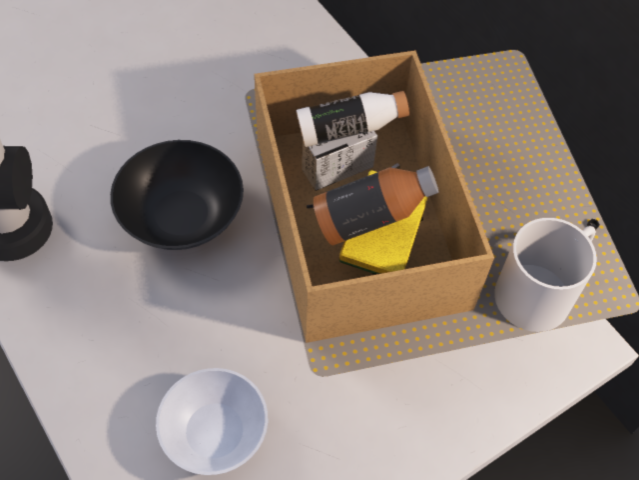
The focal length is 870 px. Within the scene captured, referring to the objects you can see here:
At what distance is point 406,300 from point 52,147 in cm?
50.3

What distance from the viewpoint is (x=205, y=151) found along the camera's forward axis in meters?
1.068

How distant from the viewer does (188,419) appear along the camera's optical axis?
0.924m

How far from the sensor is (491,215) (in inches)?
42.45

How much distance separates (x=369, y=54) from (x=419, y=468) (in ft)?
4.003

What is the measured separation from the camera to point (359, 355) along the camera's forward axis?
0.973 metres

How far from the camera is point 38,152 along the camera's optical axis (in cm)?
111.0

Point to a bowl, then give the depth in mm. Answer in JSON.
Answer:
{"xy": [212, 421], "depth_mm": 925}

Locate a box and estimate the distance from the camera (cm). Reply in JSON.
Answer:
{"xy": [338, 159], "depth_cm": 105.4}

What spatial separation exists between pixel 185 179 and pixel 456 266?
14.71 inches

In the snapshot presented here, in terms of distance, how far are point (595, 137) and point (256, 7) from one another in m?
0.582

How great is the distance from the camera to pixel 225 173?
1063 mm

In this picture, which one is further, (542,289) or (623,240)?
(623,240)

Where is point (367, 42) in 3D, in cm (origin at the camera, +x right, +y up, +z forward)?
(10.7, 43.7, 192.0)

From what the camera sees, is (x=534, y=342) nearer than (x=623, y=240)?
Yes

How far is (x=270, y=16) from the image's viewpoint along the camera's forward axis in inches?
49.19

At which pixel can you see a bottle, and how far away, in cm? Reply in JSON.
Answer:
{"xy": [349, 116], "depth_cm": 100.6}

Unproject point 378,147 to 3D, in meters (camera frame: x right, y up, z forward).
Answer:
(0.077, 0.120, 1.126)

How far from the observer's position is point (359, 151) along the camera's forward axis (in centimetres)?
106.2

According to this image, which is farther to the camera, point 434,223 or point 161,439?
point 434,223
